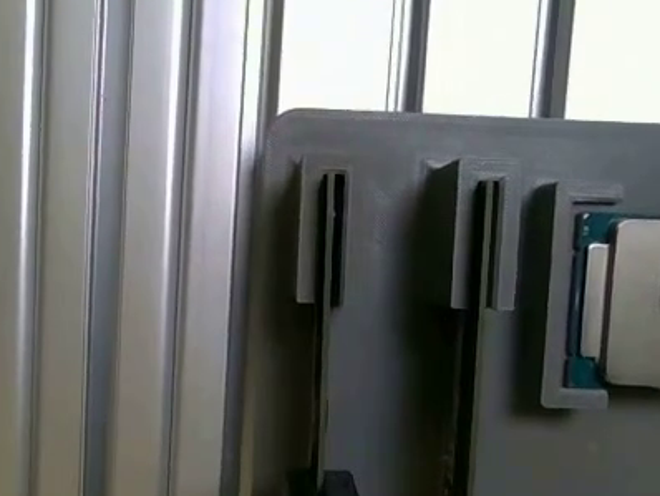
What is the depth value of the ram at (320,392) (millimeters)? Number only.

164

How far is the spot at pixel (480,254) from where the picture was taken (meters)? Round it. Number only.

0.15

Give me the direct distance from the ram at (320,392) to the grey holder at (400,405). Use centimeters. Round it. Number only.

3

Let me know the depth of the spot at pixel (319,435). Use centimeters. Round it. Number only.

16

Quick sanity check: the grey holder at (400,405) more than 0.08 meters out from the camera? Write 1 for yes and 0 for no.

1

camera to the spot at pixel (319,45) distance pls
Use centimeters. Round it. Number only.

19

